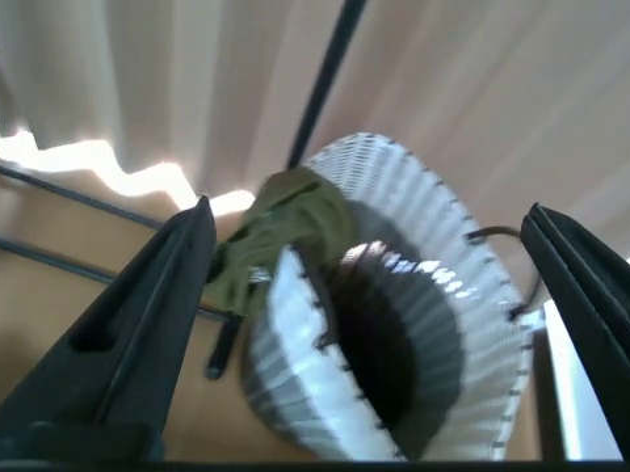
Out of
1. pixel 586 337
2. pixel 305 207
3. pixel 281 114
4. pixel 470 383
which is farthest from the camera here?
pixel 281 114

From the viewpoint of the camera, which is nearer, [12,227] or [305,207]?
[305,207]

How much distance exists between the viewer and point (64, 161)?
94.1 centimetres

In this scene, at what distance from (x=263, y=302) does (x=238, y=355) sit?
318 millimetres

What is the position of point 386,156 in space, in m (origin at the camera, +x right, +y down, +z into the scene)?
(0.122, -0.134, 0.719)

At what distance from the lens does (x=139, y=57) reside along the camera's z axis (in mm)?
761

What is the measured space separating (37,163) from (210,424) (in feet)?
2.113

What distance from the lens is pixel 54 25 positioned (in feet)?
2.395

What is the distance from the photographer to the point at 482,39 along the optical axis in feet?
2.211

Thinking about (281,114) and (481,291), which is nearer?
(481,291)

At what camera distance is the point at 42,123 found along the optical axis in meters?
0.907

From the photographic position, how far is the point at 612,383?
0.372 feet

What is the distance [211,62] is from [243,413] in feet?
2.116

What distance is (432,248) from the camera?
2.353 ft

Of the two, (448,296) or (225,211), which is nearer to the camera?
(448,296)

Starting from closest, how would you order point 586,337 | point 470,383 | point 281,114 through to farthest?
1. point 586,337
2. point 470,383
3. point 281,114

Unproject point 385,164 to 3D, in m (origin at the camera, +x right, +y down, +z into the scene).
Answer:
(0.121, -0.122, 0.728)

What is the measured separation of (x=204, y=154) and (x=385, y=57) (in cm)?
46.3

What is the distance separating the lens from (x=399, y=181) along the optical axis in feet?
2.376

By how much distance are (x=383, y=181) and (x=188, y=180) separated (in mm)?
490

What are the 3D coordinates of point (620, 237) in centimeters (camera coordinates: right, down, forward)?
(67.4, 0.4, 90.2)

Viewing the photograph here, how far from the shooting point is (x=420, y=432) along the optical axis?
69.5 centimetres

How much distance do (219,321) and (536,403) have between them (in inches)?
31.06
